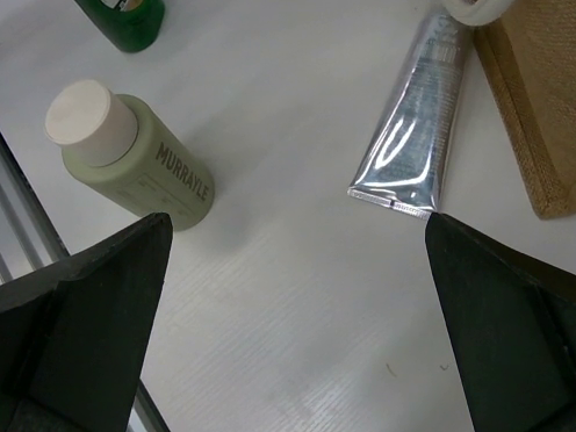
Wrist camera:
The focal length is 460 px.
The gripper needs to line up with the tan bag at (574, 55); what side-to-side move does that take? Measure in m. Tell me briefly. Looks like 0.157 m right.
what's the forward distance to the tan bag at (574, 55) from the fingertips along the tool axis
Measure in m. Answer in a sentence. That'd be 0.131 m.
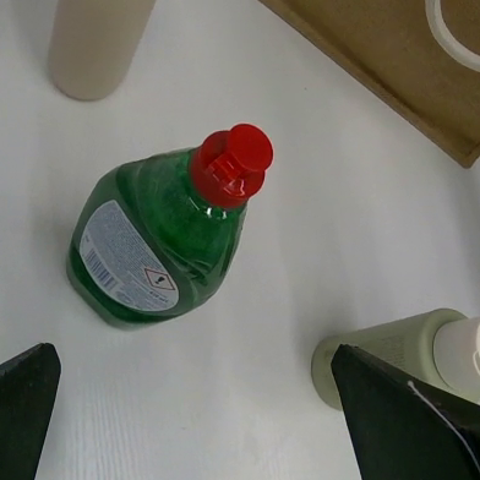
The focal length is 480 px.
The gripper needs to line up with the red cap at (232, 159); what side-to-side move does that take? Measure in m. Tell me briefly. Looks like 0.012 m right.
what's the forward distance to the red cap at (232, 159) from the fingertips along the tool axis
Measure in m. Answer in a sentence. That'd be 0.075 m.
